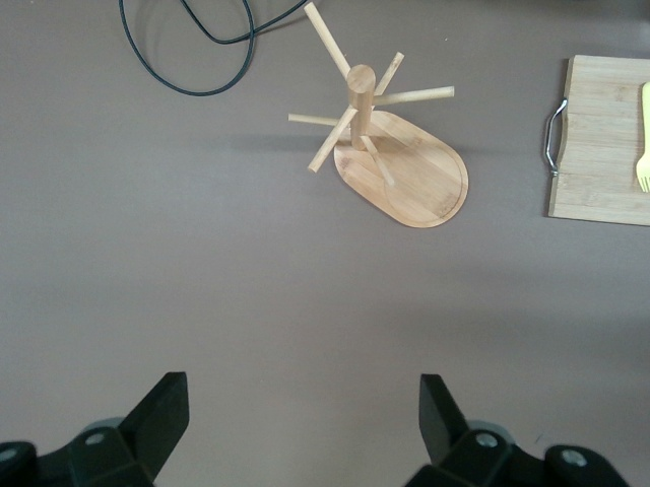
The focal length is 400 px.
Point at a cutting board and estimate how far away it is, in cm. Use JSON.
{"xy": [596, 188], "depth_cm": 58.7}
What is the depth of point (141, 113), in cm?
63.9
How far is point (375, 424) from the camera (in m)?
0.650
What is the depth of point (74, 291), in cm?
66.8
